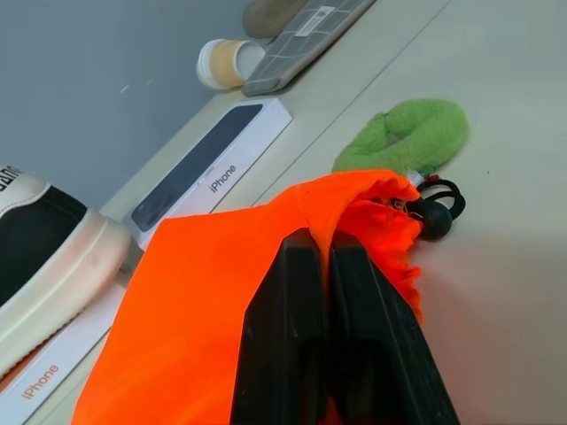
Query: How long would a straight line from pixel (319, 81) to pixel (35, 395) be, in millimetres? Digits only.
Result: 355
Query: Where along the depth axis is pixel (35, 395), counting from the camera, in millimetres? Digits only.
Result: 256
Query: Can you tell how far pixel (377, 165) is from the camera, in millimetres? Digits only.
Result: 169
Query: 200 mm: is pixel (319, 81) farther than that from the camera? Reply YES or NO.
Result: YES
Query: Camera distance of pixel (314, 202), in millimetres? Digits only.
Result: 96
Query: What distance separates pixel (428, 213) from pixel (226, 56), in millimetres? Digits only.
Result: 429
